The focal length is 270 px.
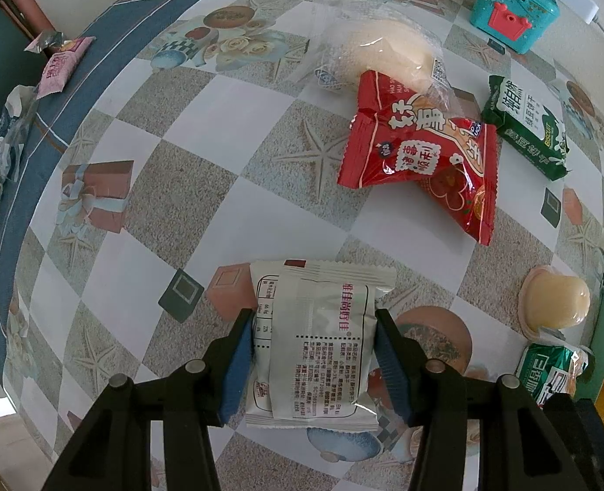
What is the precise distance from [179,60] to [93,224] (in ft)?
0.469

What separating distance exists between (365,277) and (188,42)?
235 mm

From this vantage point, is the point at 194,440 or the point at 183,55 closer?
the point at 194,440

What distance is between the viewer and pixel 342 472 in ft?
0.354

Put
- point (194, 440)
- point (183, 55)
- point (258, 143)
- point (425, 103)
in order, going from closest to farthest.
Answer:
point (194, 440) → point (425, 103) → point (258, 143) → point (183, 55)

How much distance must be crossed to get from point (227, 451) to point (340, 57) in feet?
0.752

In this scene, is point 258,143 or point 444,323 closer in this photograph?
point 444,323

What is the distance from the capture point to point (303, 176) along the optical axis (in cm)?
13.8

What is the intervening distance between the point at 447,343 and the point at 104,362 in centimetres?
20.4

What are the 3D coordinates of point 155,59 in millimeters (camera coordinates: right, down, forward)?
(-130, -163, 167)

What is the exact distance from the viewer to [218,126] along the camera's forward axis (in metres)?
0.147

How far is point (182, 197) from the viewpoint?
0.460 ft

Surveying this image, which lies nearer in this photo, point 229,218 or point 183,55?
point 229,218

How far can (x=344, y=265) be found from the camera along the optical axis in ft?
0.390

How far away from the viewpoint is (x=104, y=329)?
0.426 ft

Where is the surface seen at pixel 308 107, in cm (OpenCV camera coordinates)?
(0.3, -8.2, 14.5)

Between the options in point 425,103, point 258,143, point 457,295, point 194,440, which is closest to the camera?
point 194,440

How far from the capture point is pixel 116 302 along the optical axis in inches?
5.21

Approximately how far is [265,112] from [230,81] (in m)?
0.041

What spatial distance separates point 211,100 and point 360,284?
14.6cm

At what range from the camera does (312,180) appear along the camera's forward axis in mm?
137

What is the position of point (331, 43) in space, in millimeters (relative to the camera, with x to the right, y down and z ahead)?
(16, -115, 120)

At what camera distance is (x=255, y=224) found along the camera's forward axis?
13.5cm
